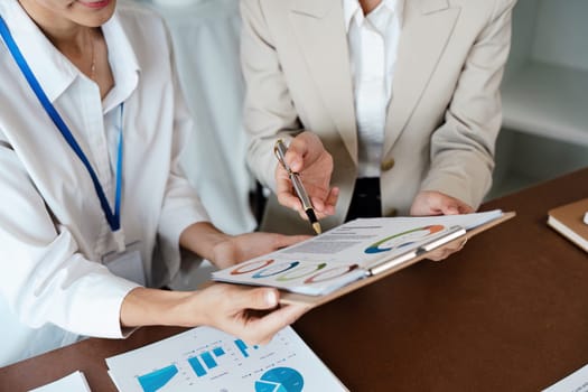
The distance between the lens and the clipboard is 0.924m.
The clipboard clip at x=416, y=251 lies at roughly 0.928m from the camera.
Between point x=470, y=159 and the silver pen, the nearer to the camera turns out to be the silver pen.
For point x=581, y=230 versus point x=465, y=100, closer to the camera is point x=581, y=230.
